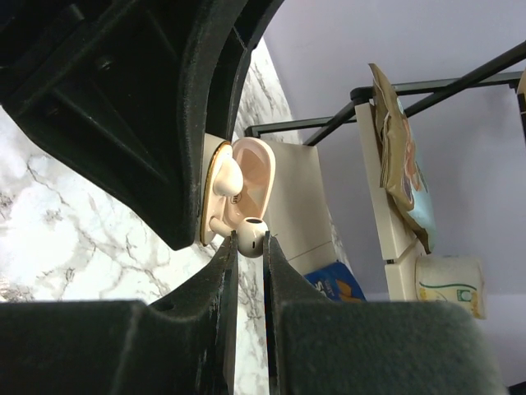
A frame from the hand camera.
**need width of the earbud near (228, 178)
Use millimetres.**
11

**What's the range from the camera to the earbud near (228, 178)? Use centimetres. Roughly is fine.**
13

